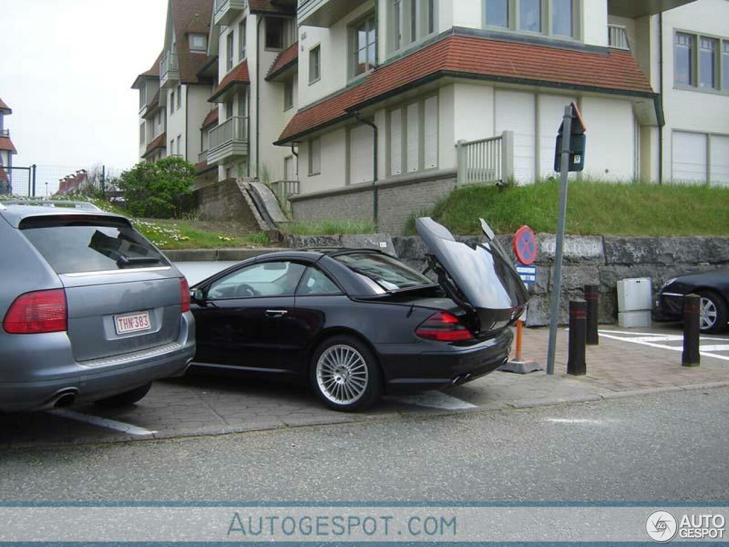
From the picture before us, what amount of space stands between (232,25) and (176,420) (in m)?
29.8

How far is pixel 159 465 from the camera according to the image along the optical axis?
5.02 metres

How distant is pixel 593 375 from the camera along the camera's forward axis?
845cm

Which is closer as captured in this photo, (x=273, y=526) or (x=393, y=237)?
(x=273, y=526)

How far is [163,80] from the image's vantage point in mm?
44375

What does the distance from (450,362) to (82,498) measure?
3043mm

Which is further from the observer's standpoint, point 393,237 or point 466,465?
point 393,237

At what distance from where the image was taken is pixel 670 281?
12555mm

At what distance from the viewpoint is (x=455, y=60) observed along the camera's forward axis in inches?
627

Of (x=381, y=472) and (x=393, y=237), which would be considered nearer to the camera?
(x=381, y=472)

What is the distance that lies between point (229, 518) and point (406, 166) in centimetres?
1514

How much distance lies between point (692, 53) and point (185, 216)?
16624 mm

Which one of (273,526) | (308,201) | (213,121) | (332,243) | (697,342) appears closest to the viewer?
(273,526)

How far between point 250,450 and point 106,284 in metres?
1.60

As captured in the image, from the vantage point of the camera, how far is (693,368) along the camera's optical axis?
29.3 feet

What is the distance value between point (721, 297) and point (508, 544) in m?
9.57

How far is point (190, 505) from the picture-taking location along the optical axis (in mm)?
4270

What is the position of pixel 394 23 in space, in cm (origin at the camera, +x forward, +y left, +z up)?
(1911, -78, 655)

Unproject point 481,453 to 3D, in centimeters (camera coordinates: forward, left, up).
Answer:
(538, -86, -132)

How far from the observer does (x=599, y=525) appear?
13.2ft

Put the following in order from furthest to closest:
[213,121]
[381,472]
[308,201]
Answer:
[213,121] → [308,201] → [381,472]

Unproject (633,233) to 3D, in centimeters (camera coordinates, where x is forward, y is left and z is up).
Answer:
(1395, -513, 76)

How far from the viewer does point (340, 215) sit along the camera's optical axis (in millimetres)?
21531
